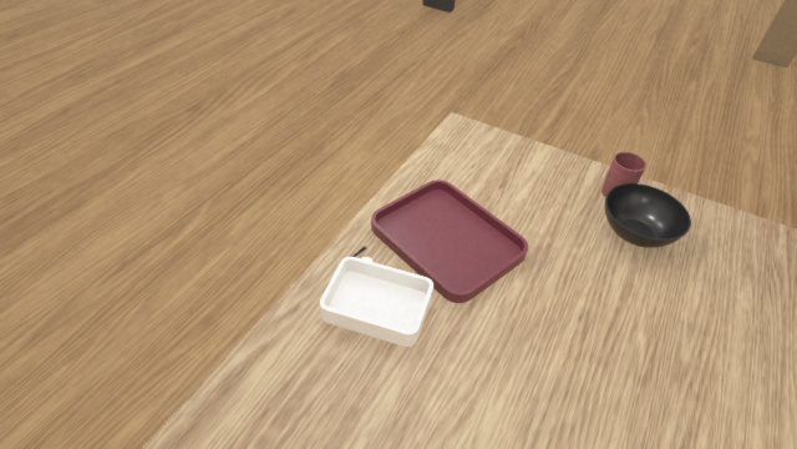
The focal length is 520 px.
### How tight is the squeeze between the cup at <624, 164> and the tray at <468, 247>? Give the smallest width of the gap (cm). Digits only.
24.4

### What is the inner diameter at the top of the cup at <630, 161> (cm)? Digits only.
5.6

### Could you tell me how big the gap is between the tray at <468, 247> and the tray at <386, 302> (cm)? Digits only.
1.3

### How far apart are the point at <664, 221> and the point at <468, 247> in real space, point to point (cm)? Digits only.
38.9

